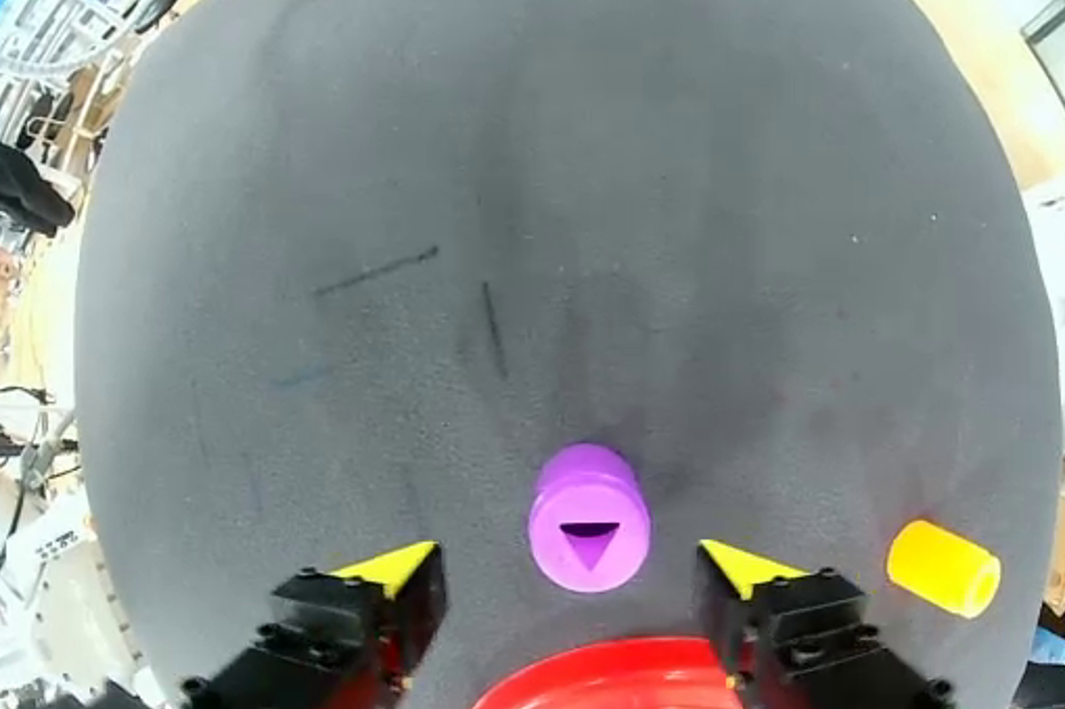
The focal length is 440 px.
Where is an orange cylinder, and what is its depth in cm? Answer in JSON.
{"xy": [944, 565], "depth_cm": 12.4}
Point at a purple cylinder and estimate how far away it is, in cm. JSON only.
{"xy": [591, 515], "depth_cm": 10.5}
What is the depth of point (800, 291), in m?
0.154
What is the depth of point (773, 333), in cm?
15.4
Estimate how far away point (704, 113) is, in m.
0.152
